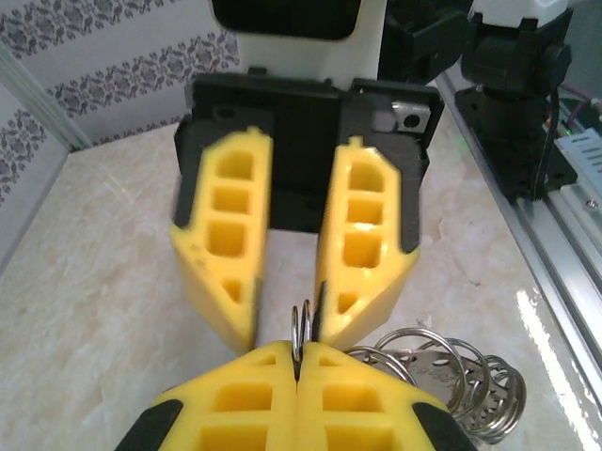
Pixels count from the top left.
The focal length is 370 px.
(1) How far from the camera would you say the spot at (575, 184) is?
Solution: Estimated at 37.6 centimetres.
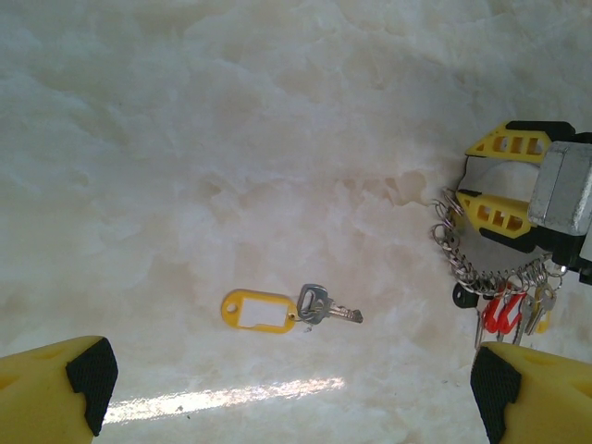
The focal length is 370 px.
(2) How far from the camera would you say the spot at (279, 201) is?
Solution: Estimated at 23.0 centimetres.
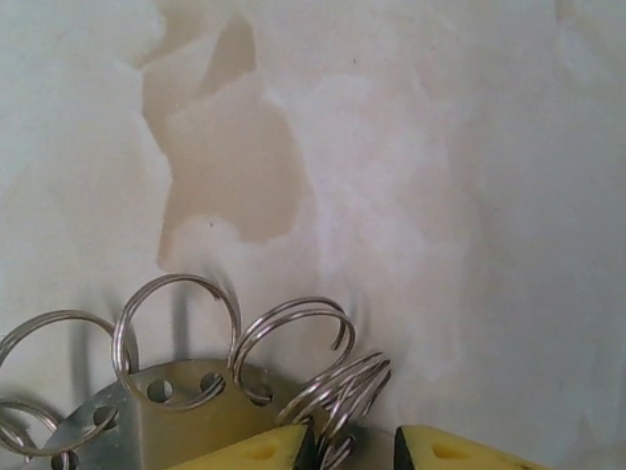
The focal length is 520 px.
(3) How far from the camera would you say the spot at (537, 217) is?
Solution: Estimated at 10.8 centimetres.
